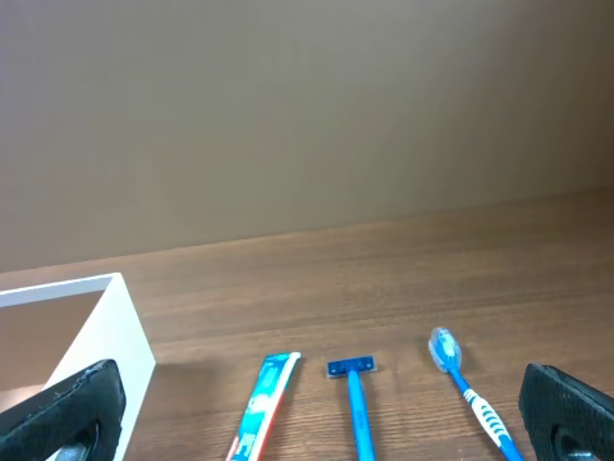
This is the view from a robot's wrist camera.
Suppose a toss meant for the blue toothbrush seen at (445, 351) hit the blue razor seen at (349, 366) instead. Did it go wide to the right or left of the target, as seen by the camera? left
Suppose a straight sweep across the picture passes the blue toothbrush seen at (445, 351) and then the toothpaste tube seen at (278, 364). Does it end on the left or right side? left
